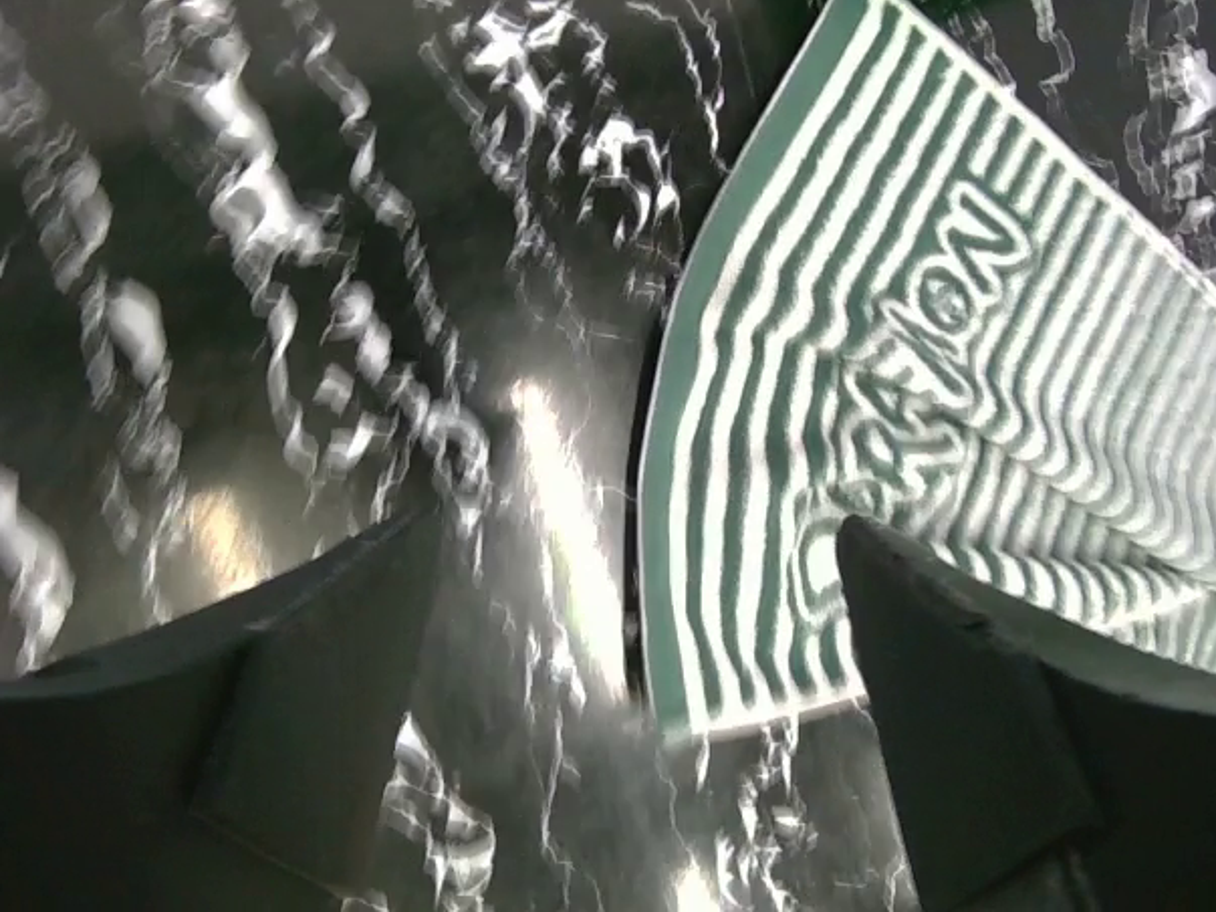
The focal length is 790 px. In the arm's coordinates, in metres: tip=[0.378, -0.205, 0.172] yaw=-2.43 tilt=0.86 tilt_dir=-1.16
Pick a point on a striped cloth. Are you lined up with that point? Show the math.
Striped cloth: at (934, 335)
Going straight down, the gripper lands at: (501, 461)
Error right in the image ≈ 0.197 m
Error up in the image ≈ 0.056 m
Image right, in the arm's axes = (cos(yaw), sin(yaw)) = (cos(-2.43), sin(-2.43)) = (-0.757, -0.653)
Image up, in the arm's axes = (-sin(yaw), cos(yaw)) = (0.653, -0.757)
Move = error right · image right + error up · image up = 0.197 · (-0.757, -0.653) + 0.056 · (0.653, -0.757) = (-0.113, -0.171) m
Target = tip + move = (0.378, -0.205) + (-0.113, -0.171) = (0.265, -0.376) m
Distance to move = √((-0.113)² + (-0.171)²) = 0.205 m
Lined up (within 0.02 m)? 0.205 ≥ 0.02, so no
